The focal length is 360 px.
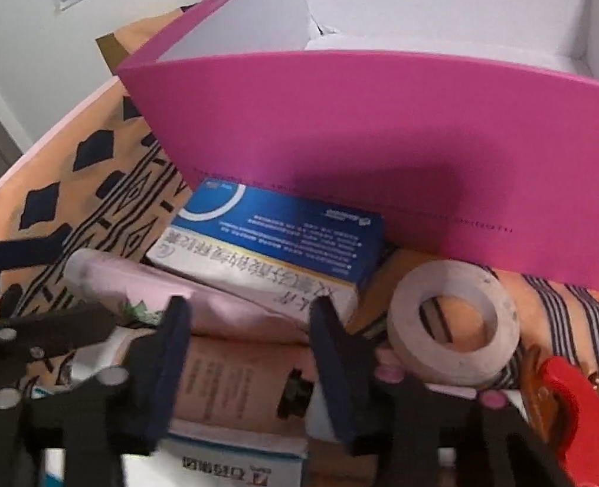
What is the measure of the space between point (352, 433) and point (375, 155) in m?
0.102

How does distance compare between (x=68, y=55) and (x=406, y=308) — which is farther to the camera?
(x=68, y=55)

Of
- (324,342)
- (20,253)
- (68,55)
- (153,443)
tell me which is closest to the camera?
(153,443)

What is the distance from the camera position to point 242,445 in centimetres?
9.8

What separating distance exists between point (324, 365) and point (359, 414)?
2.6 cm

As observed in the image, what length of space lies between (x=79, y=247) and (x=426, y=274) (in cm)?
23.2

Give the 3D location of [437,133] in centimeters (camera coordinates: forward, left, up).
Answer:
(11.5, -4.9, 3.6)

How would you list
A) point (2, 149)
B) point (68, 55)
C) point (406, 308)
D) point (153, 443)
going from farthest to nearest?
point (2, 149), point (68, 55), point (406, 308), point (153, 443)

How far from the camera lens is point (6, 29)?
593mm

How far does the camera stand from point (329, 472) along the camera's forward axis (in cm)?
11.7

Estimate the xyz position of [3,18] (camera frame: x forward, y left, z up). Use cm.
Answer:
(55.8, 74.0, 57.4)

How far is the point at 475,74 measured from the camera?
9.0 cm

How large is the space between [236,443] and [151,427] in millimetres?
43

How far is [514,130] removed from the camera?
9.9cm

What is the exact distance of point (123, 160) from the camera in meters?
0.294

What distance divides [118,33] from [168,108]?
1.453 ft

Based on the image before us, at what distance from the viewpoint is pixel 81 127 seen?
0.369 metres

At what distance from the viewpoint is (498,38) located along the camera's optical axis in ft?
0.852

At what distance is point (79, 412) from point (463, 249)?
16.2cm

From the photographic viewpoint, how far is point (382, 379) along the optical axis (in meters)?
0.078

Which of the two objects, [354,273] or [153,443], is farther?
[354,273]

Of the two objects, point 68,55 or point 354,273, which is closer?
point 354,273

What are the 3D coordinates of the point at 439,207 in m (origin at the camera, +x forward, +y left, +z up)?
(0.145, -0.059, 0.014)
